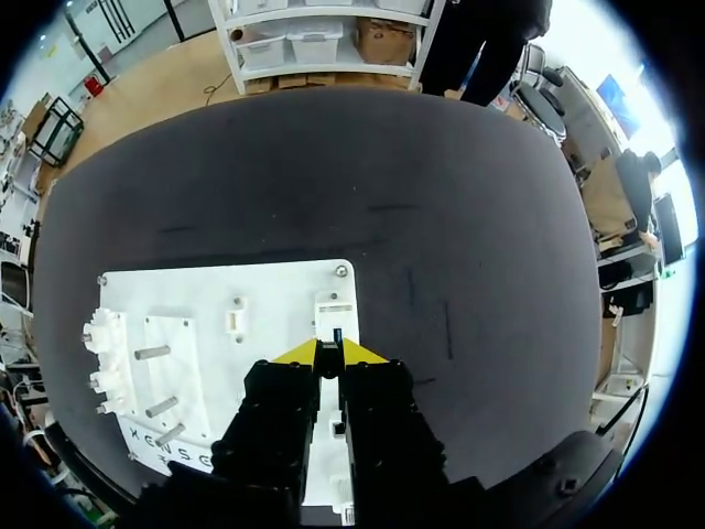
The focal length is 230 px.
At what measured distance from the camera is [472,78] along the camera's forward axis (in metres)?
0.724

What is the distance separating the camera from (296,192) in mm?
205

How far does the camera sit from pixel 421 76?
0.999m

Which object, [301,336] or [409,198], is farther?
[409,198]

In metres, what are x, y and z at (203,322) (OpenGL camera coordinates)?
(-0.115, -0.055, -0.168)

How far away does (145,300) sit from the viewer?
16.7cm

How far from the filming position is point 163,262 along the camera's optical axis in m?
0.183

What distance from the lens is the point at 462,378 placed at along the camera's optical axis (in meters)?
0.175

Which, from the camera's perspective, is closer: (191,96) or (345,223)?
(345,223)

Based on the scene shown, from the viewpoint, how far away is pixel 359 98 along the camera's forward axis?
0.238 m

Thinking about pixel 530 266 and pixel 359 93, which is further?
pixel 359 93

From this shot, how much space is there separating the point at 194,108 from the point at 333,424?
65.02 inches

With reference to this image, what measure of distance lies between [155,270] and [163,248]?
25 mm

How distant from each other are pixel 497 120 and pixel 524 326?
0.299 meters

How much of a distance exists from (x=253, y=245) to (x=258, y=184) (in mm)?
60

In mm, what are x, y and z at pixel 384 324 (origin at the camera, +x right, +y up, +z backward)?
(37, -55, -183)

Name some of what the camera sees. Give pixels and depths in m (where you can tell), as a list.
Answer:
- small dark USB connector (329,349): 0.102 m
- white socket block (334,301)

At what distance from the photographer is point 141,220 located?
19.1 cm
